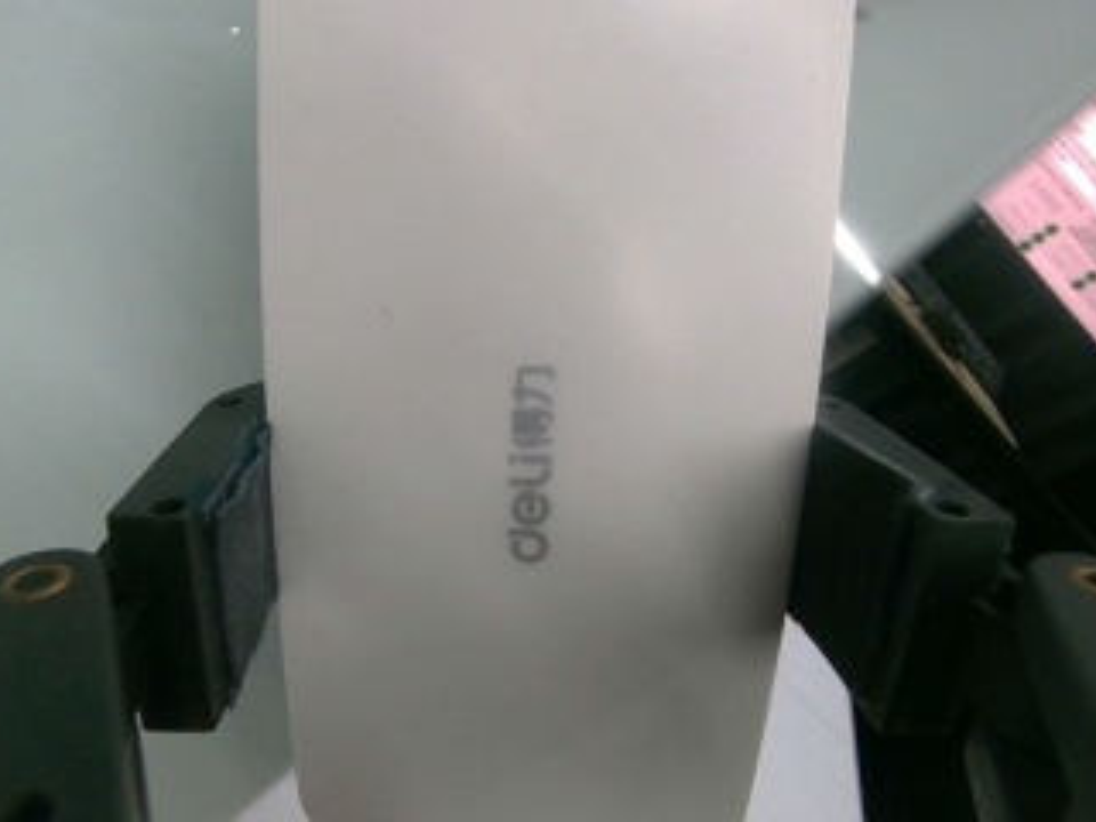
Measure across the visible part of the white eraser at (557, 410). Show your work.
Actual span ~ 6.5 cm
Endpoints: (268, 410), (813, 410)
Span in pixels = 813 - 268 = 545 px
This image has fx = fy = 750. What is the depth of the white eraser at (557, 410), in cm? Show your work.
Distance = focal length * actual span / span in pixels = 750 * 6.5 / 545 = 8.9 cm
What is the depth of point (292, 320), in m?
0.088
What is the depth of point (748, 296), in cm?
8.6
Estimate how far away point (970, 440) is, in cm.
107.9
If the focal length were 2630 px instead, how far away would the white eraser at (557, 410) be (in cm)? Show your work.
Distance = focal length * actual span / span in pixels = 2630 * 6.5 / 545 = 31.4 cm
